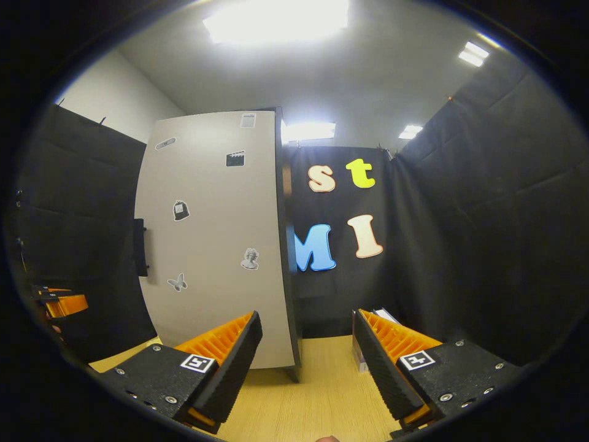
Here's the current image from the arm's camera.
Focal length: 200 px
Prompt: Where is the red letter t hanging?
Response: The letter t is yellow, not red, and it's on the black backdrop to the right of the s.

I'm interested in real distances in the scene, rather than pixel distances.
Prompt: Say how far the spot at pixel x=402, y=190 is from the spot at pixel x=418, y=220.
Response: 27.4 cm

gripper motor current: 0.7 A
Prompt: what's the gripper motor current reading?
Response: The gripper motor current is 0.7 A.

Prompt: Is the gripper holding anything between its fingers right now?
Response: No, there's nothing held between the fingers.

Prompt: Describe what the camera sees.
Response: A fisheye view past two orange-and-black gripper fingers shows a pale cabinet with stickers, a light wood surface, and large colorful letters on black fabric under ceiling lights.

